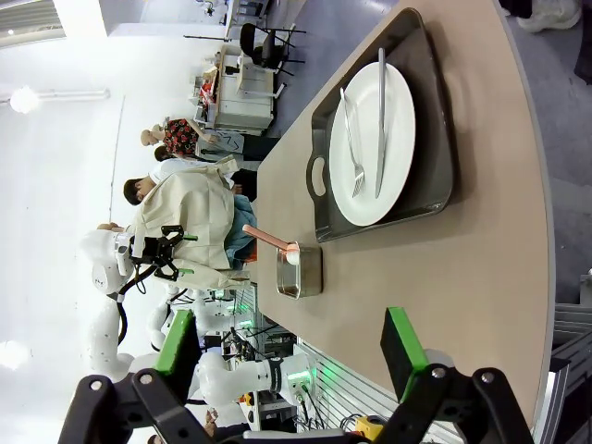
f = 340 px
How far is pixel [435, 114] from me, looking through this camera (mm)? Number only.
383
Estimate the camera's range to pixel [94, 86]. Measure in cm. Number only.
359.0
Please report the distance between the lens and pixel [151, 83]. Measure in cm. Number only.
384.2
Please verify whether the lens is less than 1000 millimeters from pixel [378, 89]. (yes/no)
Yes
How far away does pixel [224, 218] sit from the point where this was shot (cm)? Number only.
189.6
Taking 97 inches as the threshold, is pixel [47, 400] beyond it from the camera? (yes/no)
Yes
